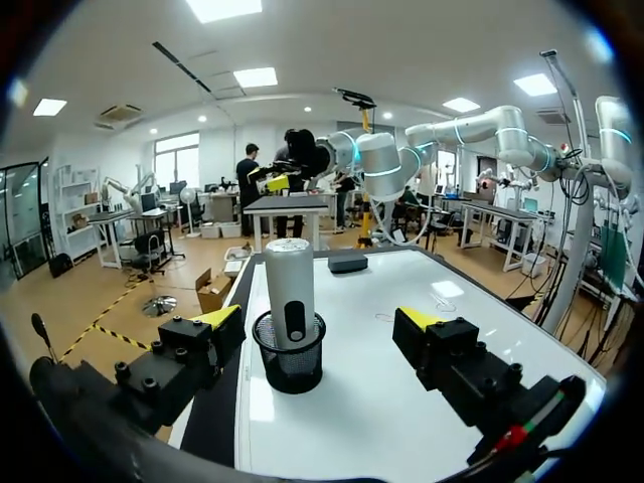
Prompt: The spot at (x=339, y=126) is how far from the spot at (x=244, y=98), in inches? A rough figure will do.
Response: 96 inches

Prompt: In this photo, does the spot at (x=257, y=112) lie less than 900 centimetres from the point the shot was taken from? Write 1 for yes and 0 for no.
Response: 1

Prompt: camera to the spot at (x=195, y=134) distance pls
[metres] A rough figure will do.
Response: 4.51 metres

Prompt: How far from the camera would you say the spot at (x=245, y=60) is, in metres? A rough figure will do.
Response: 1.91 metres

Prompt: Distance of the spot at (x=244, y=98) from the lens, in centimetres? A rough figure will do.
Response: 311 centimetres

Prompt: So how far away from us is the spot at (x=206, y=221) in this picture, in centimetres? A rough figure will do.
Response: 409 centimetres

